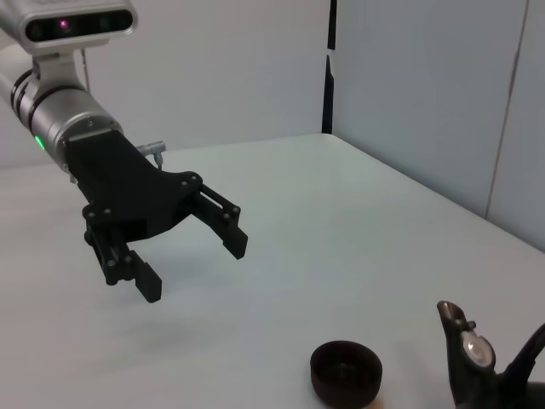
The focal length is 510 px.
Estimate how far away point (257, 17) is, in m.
0.817
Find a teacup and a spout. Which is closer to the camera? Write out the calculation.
Teacup: at (345, 371), depth ≈ 38.8 cm
Spout: at (464, 353), depth ≈ 30.6 cm
Depths: 30.6 < 38.8
Closer: spout
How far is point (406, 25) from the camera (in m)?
0.734
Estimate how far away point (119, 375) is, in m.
0.391
